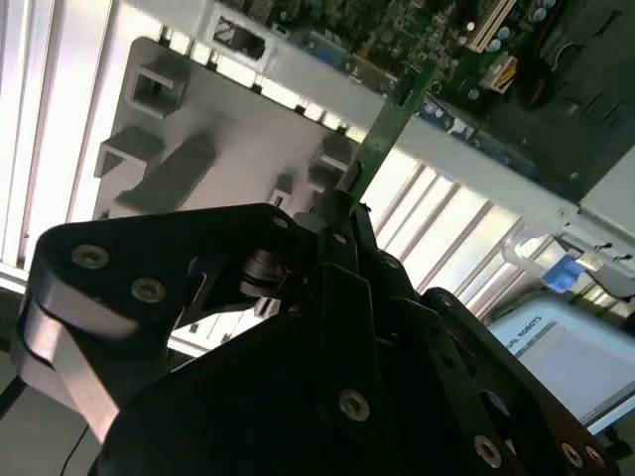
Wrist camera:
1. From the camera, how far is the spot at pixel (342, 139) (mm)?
Roughly 340 mm
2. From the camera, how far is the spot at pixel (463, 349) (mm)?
Roughly 110 mm
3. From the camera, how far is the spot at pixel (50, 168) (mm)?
Roughly 366 mm
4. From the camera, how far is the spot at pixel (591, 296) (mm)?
Roughly 419 mm
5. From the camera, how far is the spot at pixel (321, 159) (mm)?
Roughly 311 mm
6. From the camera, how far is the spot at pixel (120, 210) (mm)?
Roughly 222 mm
